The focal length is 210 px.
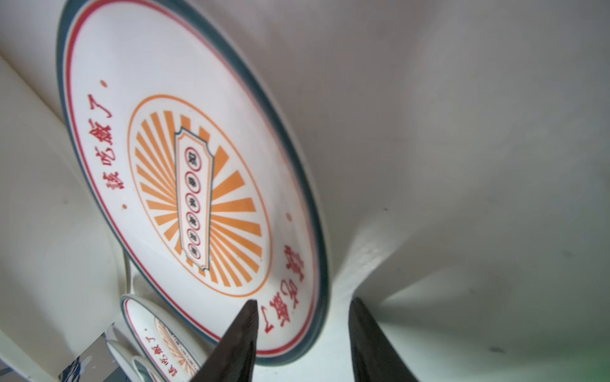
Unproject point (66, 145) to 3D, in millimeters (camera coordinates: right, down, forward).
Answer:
(-186, -31, 168)

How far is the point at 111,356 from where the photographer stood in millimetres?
645

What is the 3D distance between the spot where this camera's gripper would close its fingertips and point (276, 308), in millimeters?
31

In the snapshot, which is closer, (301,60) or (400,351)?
(301,60)

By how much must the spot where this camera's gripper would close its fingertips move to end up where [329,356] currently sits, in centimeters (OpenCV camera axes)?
(1.5, 3.6, 2.3)

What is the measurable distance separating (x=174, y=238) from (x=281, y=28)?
5.61 inches

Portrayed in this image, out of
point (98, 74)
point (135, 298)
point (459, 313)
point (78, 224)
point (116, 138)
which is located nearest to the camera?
point (459, 313)

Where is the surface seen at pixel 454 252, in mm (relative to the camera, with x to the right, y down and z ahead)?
(47, 19, 66)

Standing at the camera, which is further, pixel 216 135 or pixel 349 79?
pixel 216 135

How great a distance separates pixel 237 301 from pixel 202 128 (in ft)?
0.33

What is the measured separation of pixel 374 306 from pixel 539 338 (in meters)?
0.05

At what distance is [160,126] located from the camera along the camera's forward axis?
10.8 cm

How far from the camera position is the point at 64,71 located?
12.4 cm

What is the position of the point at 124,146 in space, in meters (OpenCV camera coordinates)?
(-0.110, -0.024, 0.131)

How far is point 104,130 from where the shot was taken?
0.440 feet

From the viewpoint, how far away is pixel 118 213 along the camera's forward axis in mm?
171

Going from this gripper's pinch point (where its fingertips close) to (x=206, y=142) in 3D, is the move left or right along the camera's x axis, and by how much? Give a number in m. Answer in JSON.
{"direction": "left", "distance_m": 0.043}

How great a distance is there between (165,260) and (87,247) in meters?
0.07

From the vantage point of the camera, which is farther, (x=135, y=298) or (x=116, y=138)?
(x=135, y=298)

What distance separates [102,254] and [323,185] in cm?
22.4

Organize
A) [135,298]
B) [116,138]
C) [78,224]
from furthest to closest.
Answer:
[135,298], [78,224], [116,138]

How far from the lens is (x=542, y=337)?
0.06m

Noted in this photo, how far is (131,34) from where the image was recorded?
0.287 ft

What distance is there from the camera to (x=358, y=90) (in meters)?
0.06

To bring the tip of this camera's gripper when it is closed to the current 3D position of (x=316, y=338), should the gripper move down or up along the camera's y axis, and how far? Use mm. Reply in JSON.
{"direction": "down", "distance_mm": 26}

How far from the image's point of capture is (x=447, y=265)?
6.9 centimetres

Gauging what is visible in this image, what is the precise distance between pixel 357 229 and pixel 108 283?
0.845 ft
